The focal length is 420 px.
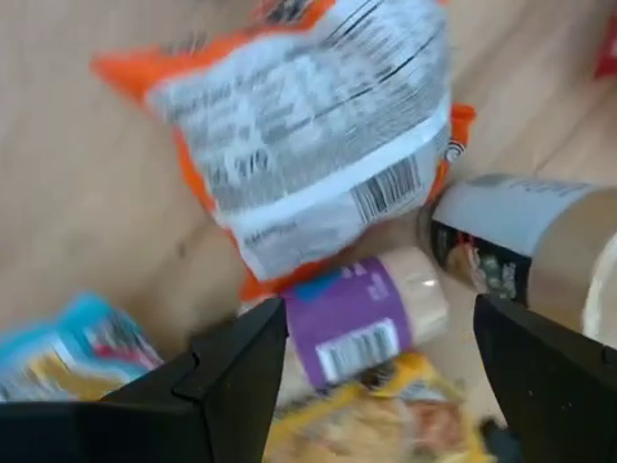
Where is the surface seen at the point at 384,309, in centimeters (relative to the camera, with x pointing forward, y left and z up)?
(16.9, -3.2, -3.2)

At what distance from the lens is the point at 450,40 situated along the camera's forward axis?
0.643 feet

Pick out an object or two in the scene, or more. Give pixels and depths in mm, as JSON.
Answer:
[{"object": "small purple-labelled bottle", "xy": [361, 315], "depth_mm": 168}, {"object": "orange-and-white snack packet", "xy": [309, 142], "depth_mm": 143}]

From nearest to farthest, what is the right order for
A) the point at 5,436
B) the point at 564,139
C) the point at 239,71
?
the point at 5,436 → the point at 239,71 → the point at 564,139

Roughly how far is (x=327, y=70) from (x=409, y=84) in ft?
0.102

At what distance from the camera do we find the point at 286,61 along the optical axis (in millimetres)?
137

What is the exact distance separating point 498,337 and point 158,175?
0.490ft

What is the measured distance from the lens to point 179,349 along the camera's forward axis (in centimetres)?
20.0

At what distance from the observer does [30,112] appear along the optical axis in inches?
6.55

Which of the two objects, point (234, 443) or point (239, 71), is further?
point (239, 71)

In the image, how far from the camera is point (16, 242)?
0.175 m

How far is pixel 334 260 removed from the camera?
0.674ft

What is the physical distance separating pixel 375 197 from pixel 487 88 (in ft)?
0.323

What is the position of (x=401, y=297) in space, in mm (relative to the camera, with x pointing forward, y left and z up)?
(171, -39, -28)

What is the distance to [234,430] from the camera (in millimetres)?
71

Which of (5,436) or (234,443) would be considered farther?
(234,443)

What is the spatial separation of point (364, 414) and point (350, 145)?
0.116 m

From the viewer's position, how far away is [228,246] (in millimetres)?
196
